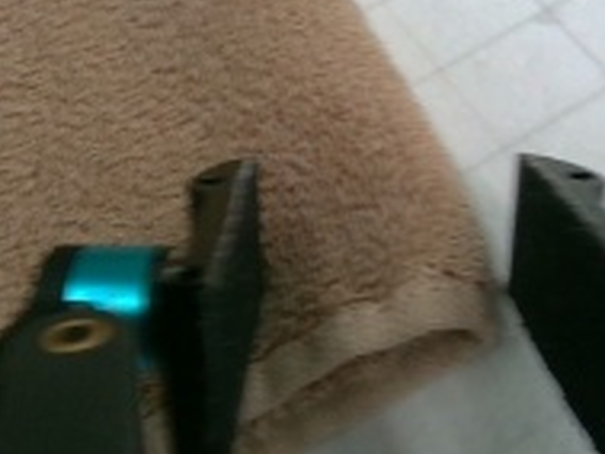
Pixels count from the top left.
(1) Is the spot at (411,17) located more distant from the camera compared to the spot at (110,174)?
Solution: Yes
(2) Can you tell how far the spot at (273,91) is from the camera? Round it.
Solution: 10 centimetres
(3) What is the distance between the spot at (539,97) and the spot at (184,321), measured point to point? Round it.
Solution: 8 centimetres
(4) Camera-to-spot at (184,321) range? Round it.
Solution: 7 centimetres
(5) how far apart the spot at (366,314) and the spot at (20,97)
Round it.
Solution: 7 centimetres
